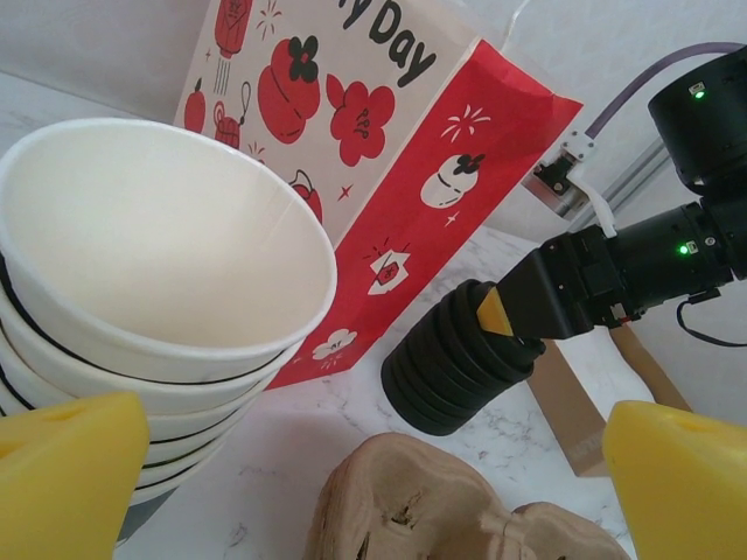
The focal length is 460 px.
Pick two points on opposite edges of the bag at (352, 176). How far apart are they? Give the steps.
Physical span ~ 23.0 cm
Opposite edges: (200, 40), (446, 261)
Span in pixels = sqrt((446 - 200)**2 + (261 - 40)**2) = 331 px
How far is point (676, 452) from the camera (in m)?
0.07
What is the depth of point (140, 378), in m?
0.11
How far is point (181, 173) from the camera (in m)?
0.16
